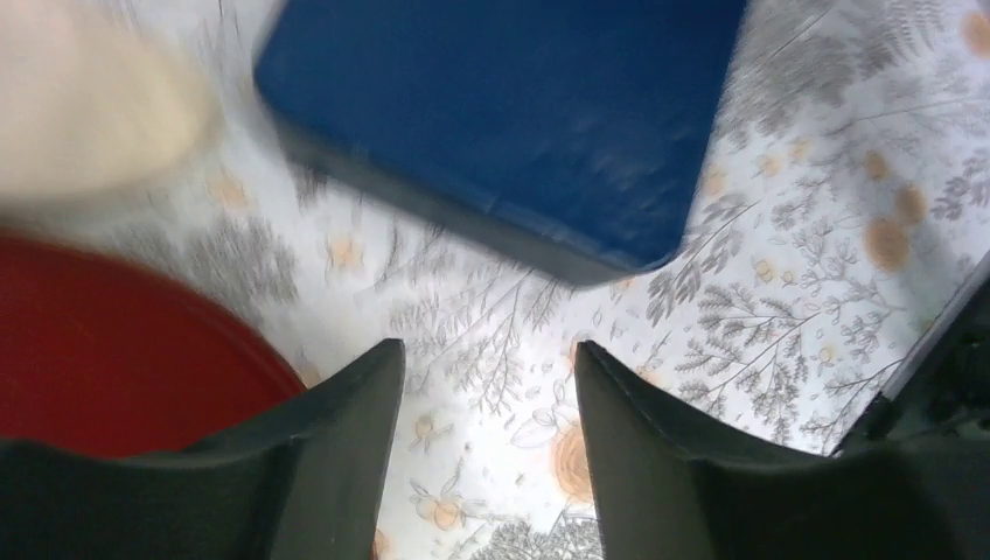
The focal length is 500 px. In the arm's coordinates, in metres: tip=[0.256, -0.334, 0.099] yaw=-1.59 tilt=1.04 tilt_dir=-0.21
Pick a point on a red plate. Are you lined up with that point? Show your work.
Red plate: at (136, 370)
Going straight down, the gripper lands at: (433, 350)
Gap right in the image: about -0.120 m
Gap up in the image: about -0.008 m
Image right, in the arm's axes = (cos(yaw), sin(yaw)) = (cos(-1.59), sin(-1.59)) = (-0.019, -1.000)
Image up, in the arm's axes = (-sin(yaw), cos(yaw)) = (1.000, -0.019)
Move = gap right * image right + gap up * image up = -0.120 * (-0.019, -1.000) + (-0.008) * (1.000, -0.019) = (-0.006, 0.120) m
Goal = tip + move = (0.256, -0.334) + (-0.006, 0.120) = (0.250, -0.214) m
Length of the move = sqrt((-0.006)^2 + 0.120^2) = 0.120 m
Lined up (within 0.02 m)? 0.120 >= 0.02, so no
